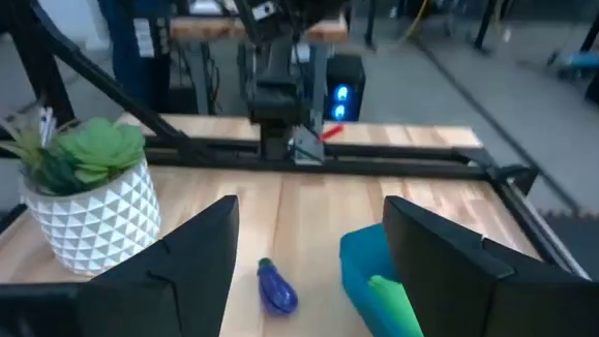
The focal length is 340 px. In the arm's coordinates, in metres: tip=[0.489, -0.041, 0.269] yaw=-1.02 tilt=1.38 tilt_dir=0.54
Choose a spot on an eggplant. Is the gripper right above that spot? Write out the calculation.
Eggplant: at (276, 285)
Spot straight below the gripper: below the image
Gap right in the image: about -0.018 m
Gap up in the image: about 0.153 m
Image right, in the arm's axes = (cos(yaw), sin(yaw)) = (cos(-1.02), sin(-1.02)) = (0.523, -0.852)
Image up, in the arm's axes = (-sin(yaw), cos(yaw)) = (0.852, 0.523)
Move = gap right * image right + gap up * image up = -0.018 * (0.523, -0.852) + 0.153 * (0.852, 0.523) = (0.121, 0.095) m
New position = tip + move = (0.489, -0.041) + (0.121, 0.095) = (0.610, 0.054) m
Length of the move = sqrt(0.121^2 + 0.095^2) = 0.154 m
Lined up (within 0.02 m)? 0.154 >= 0.02, so no
